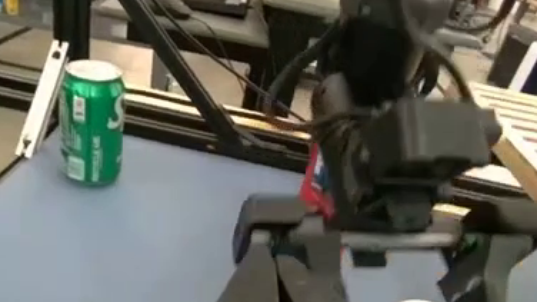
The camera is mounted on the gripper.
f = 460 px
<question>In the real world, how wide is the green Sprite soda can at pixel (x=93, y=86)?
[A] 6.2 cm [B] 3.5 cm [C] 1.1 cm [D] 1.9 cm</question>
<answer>A</answer>
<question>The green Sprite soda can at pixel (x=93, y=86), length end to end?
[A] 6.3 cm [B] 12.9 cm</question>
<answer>B</answer>
